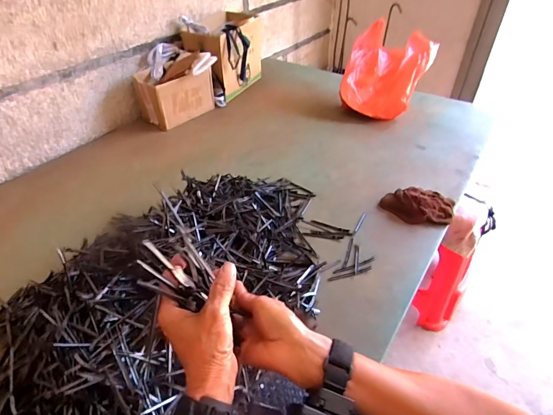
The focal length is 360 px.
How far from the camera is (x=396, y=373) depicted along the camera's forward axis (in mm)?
336

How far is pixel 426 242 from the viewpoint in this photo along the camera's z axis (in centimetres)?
75.5

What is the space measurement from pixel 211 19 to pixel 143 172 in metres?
0.683

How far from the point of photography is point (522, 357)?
1103 mm

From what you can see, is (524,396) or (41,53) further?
(524,396)

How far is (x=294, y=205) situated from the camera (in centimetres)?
85.5

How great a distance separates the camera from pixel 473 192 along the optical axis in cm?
107.7

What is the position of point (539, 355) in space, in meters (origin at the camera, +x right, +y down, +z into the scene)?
(0.798, 0.449, 1.078)

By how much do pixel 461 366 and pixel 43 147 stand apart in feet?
4.751

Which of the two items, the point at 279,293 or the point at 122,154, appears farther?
the point at 122,154

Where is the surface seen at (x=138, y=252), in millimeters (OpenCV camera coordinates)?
(-237, 77, 611)

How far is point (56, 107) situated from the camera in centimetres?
100.7

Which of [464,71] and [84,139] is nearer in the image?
[84,139]

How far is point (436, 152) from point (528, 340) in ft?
2.156

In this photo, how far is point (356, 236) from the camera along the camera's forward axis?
0.778 meters

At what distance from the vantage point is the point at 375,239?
773 millimetres

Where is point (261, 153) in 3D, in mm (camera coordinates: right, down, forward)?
(-43, -153, 1015)

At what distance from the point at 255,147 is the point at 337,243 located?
0.411 metres

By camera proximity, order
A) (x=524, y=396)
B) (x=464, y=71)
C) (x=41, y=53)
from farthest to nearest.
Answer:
(x=464, y=71) → (x=524, y=396) → (x=41, y=53)

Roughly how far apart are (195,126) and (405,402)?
0.974 meters

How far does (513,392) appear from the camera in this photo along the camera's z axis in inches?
41.55

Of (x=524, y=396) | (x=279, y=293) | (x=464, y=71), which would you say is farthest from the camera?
(x=464, y=71)

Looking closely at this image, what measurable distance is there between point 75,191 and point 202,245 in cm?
50.3
